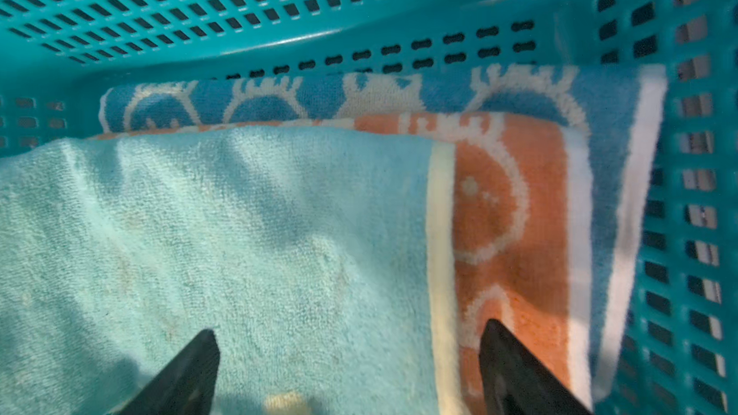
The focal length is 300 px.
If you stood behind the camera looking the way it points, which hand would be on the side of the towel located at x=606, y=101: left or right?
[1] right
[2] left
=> [1]
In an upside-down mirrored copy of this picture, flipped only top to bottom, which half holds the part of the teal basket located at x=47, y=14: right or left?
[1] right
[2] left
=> [2]
